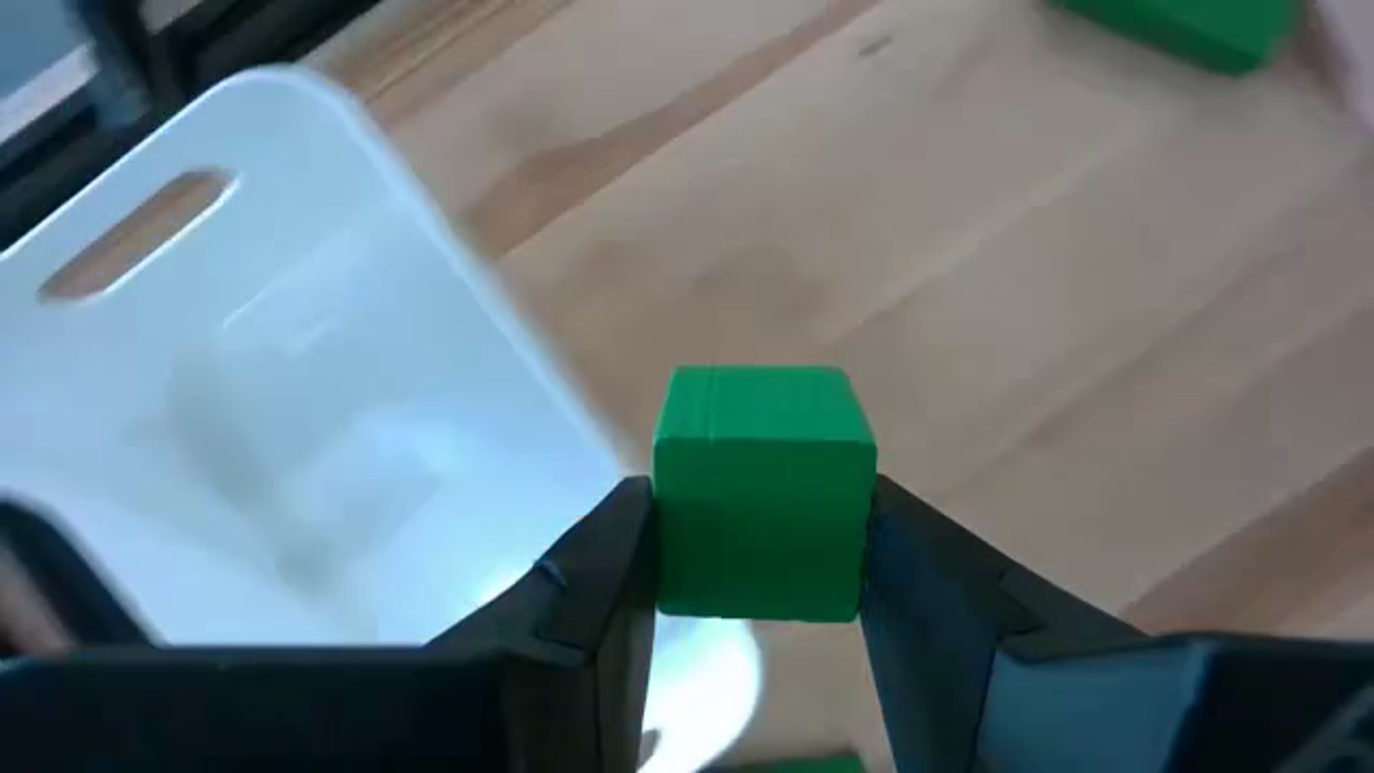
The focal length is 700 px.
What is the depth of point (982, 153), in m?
0.238
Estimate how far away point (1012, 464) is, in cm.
24.3
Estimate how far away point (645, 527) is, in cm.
8.7
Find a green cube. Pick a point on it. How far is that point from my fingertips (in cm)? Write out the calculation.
Where the fingertips would meet: pixel (756, 514), depth ≈ 11.0 cm
Green cube: pixel (765, 451), depth ≈ 9.1 cm
Forward = object depth - fingertip depth = 9.1 - 11.0 = -1.9 cm
Right of the fingertips ≈ 0.0 cm
Down from the fingertips ≈ -1.1 cm
Total distance = sqrt(forward^2 + right^2 + down^2) = sqrt((-1.9)^2 + 0.0^2 + (-1.1)^2) = 2.2 cm
